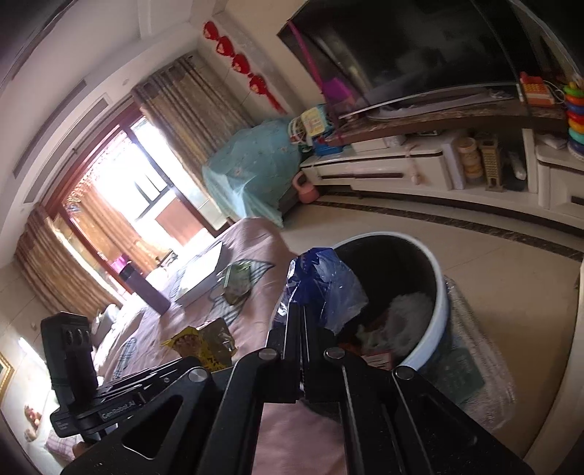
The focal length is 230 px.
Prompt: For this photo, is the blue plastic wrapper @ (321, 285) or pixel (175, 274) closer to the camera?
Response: the blue plastic wrapper @ (321, 285)

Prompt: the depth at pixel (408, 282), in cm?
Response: 26.8 cm

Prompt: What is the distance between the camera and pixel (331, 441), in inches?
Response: 6.0 in

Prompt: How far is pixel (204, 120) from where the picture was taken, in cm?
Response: 210.5 cm

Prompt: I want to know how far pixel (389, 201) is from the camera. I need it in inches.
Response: 47.3 in

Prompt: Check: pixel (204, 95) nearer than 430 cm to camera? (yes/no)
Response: yes

